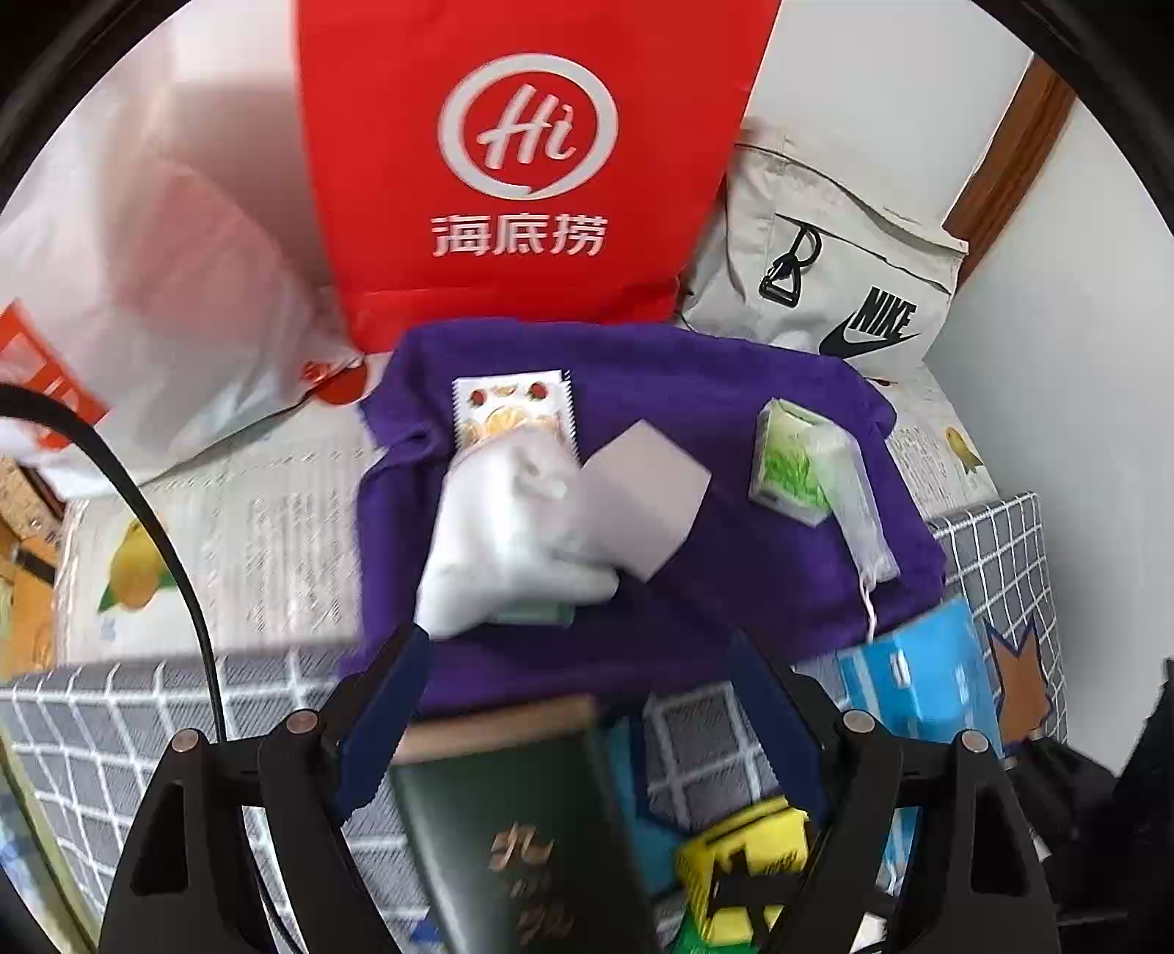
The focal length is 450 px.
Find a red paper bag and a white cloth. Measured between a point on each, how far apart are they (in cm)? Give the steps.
Red paper bag: pixel (507, 157), depth ≈ 16.9 cm
White cloth: pixel (507, 534), depth ≈ 17.9 cm
Offset in the image plane ≈ 18.3 cm
Depth offset = 17.9 − 16.9 = 1.0 cm
Total distance = √(offset in the image plane² + depth offset²) = √(18.3² + 1.0²) = 18.3 cm
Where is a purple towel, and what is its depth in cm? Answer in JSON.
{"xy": [756, 571], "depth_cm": 24.4}
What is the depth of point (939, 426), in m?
0.377
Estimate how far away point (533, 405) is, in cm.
23.8
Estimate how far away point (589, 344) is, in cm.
26.8
